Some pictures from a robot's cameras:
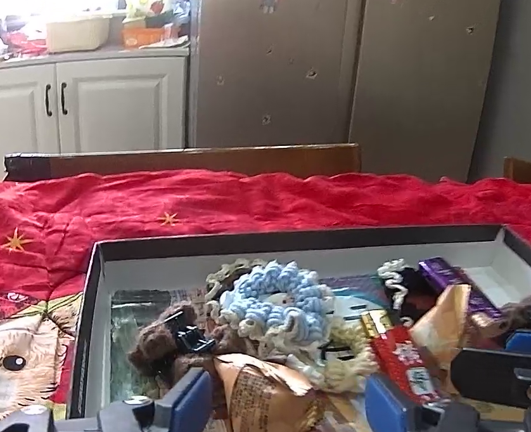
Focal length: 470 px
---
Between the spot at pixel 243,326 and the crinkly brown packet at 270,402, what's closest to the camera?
the crinkly brown packet at 270,402
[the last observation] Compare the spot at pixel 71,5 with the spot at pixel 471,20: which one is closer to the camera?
the spot at pixel 471,20
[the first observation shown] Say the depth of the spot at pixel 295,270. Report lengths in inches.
10.6 in
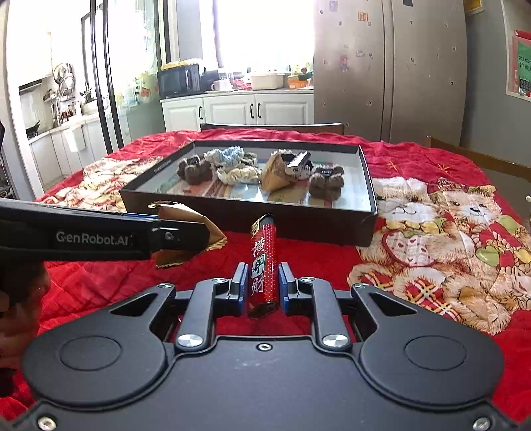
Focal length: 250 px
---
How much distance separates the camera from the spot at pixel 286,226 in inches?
9.9 in
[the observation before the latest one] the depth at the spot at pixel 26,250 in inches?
13.7 in
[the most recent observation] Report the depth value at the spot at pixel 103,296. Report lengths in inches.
7.6 in
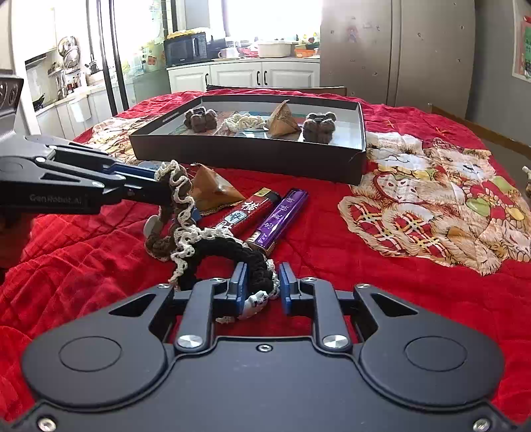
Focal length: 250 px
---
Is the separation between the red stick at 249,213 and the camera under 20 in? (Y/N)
Y
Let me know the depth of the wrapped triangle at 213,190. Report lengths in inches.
8.9 in
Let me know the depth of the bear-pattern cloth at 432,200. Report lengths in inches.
9.0 in
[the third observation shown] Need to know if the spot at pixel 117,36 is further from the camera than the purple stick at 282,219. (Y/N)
Y
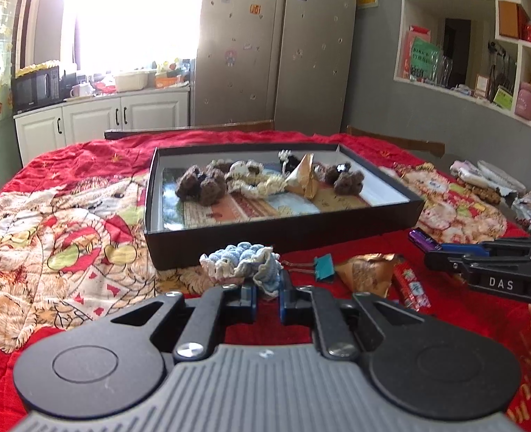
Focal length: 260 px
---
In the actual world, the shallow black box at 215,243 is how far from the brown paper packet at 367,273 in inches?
5.0 in
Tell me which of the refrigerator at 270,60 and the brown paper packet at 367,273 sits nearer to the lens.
the brown paper packet
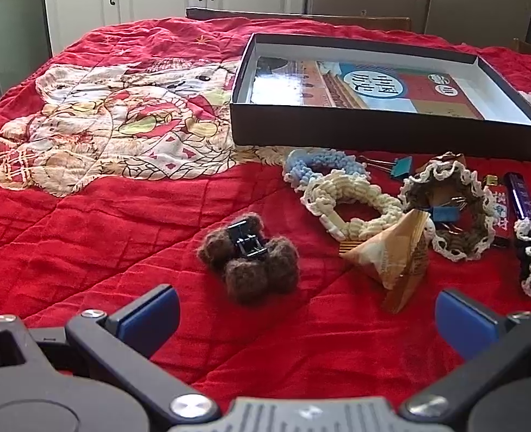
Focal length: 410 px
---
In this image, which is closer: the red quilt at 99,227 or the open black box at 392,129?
the red quilt
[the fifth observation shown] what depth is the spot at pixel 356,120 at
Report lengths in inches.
13.4 in
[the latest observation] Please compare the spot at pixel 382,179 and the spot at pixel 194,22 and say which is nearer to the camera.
the spot at pixel 382,179
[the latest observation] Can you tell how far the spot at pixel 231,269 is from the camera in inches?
8.6 in
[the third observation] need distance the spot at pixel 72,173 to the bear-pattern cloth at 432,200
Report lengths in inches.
12.8 in
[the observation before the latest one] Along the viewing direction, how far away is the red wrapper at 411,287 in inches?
8.0 in
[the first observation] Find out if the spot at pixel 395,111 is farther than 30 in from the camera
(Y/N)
Y
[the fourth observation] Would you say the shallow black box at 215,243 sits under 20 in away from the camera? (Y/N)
Y
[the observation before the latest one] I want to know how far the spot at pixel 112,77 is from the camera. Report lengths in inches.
57.8 in
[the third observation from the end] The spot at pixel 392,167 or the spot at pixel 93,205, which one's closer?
the spot at pixel 93,205
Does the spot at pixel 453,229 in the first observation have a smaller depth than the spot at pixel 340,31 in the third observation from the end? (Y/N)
Y
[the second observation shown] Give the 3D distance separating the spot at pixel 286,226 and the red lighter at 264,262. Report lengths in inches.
4.6 in
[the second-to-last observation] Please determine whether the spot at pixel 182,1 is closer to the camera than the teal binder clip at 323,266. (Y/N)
N
